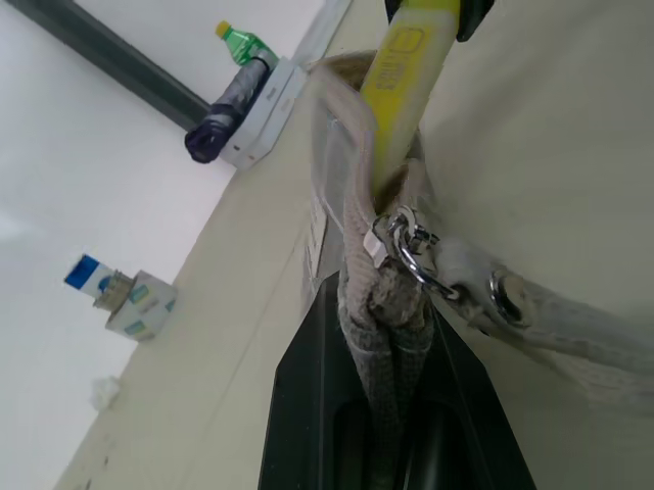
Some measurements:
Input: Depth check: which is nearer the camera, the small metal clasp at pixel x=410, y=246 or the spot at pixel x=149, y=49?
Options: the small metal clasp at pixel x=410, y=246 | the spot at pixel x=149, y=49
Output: the small metal clasp at pixel x=410, y=246
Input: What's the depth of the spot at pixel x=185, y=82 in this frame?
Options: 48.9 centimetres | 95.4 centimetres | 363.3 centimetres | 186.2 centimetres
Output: 95.4 centimetres
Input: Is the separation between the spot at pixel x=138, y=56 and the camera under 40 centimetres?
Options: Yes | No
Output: No
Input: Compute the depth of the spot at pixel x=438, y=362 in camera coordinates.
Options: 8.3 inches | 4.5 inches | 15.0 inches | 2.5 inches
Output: 2.5 inches
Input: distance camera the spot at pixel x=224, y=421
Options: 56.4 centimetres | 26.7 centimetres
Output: 26.7 centimetres
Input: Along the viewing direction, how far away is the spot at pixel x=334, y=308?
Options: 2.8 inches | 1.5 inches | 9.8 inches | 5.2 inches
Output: 2.8 inches
